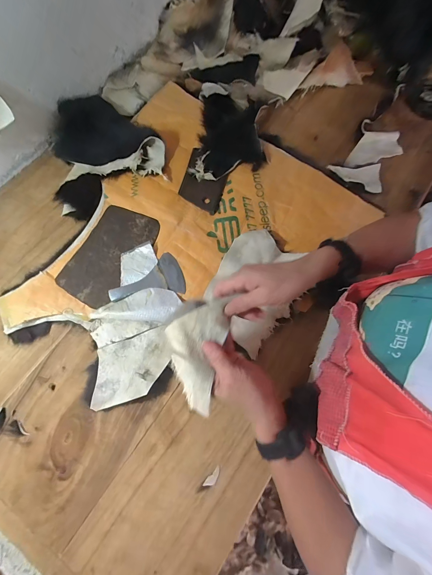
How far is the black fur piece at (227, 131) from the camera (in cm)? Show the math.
Edges: (215, 92), (215, 181)
Physical size ~ 20.4 cm
Apparent size = 181 - 92 = 89 px
Focal length ~ 260 px
Depth = focal length * physical size / apparent size = 260 * 20.4 / 89 = 59.6 cm
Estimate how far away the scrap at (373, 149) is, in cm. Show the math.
Edges: (343, 162), (402, 150)
Physical size ~ 14.1 cm
Apparent size = sqrt((402 - 343)**2 + (162 - 150)**2) = 60 px
Depth = focal length * physical size / apparent size = 260 * 14.1 / 60 = 61.1 cm
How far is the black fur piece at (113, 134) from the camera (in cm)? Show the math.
Edges: (52, 145), (165, 145)
Physical size ~ 25.4 cm
Apparent size = 165 - 52 = 113 px
Depth = focal length * physical size / apparent size = 260 * 25.4 / 113 = 58.4 cm
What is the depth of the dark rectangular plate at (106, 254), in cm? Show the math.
Edges: (140, 213), (77, 299)
Physical size ~ 21.2 cm
Apparent size = sqrt((140 - 77)**2 + (299 - 213)**2) = 107 px
Depth = focal length * physical size / apparent size = 260 * 21.2 / 107 = 51.5 cm
